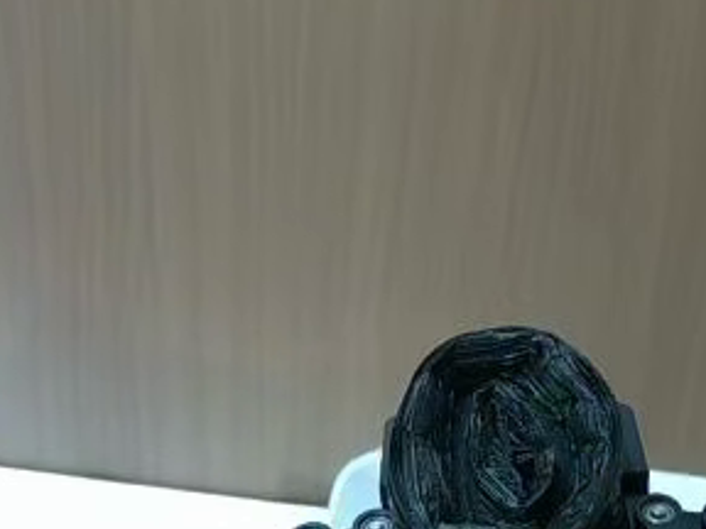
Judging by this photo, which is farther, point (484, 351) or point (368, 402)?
point (368, 402)

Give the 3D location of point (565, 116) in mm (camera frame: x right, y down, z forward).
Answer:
(104, -72, 461)

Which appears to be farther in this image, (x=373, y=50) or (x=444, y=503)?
(x=373, y=50)

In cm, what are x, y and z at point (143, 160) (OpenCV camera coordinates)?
(-10.7, -5.5, 51.5)

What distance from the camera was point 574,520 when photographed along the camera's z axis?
0.131m

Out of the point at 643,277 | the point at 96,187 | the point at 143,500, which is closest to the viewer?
the point at 643,277

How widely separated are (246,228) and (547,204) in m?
0.159

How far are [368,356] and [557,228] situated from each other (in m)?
0.129

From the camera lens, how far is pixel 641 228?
480mm

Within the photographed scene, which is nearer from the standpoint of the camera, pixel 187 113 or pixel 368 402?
pixel 187 113

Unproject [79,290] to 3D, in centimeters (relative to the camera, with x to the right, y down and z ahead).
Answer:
(-14.8, 1.2, 56.0)

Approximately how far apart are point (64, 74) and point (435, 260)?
0.210 metres

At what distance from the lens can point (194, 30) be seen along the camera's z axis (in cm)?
47.8

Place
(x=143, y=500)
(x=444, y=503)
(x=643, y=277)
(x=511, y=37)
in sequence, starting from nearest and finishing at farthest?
1. (x=444, y=503)
2. (x=511, y=37)
3. (x=643, y=277)
4. (x=143, y=500)

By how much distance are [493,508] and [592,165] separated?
0.358 metres

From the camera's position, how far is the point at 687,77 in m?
0.440

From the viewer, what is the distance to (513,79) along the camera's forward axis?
0.457 meters

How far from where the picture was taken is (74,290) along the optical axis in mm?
560

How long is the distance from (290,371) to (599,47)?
9.80 inches

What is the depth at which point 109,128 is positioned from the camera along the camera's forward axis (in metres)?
0.511

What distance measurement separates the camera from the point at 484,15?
0.446 meters

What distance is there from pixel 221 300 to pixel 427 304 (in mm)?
113

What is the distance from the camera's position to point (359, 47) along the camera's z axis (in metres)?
0.465
